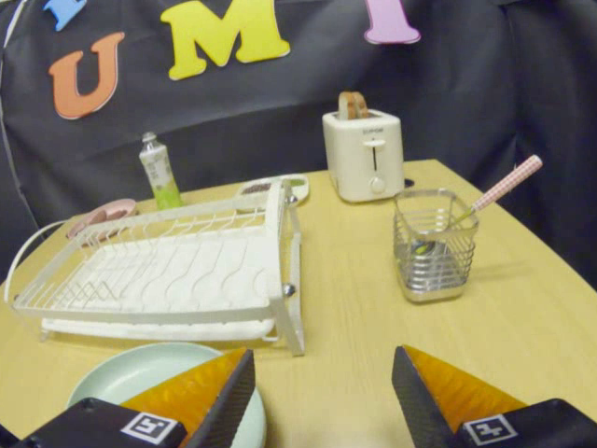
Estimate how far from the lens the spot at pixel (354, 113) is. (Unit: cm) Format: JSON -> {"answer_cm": 53.3}
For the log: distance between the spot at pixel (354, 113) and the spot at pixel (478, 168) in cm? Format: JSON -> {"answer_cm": 53.3}
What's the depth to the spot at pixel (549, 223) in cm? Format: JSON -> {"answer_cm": 62.1}
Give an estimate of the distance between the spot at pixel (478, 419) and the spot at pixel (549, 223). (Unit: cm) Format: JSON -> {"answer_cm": 85.3}
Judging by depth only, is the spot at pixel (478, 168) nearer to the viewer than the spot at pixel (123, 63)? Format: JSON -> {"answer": false}
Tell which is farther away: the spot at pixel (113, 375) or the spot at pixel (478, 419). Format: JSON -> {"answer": "spot at pixel (113, 375)"}
